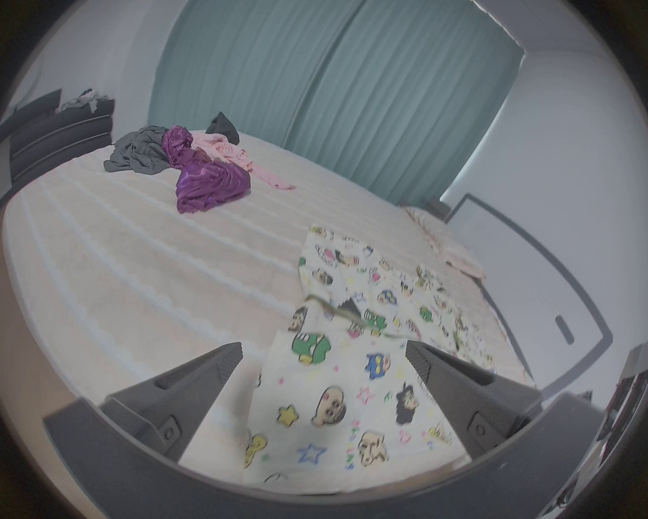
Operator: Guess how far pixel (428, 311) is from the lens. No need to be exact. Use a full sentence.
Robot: The range from the camera to pixel (428, 311) is 0.39 m.
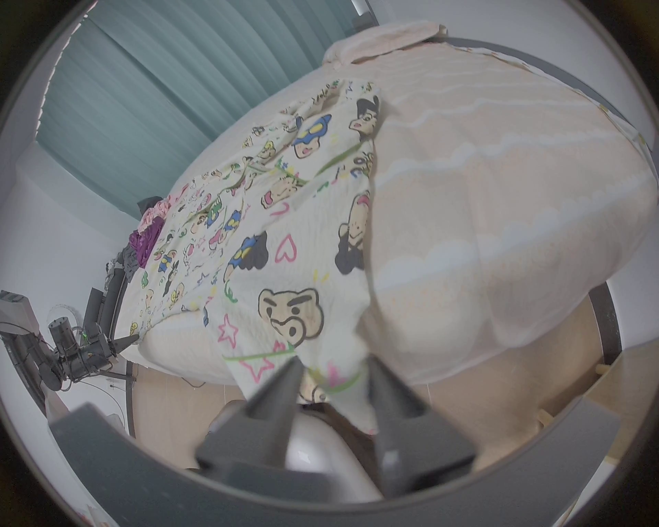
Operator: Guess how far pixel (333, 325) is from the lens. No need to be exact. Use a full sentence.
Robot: The range from the camera to pixel (333, 325) is 0.09 m.
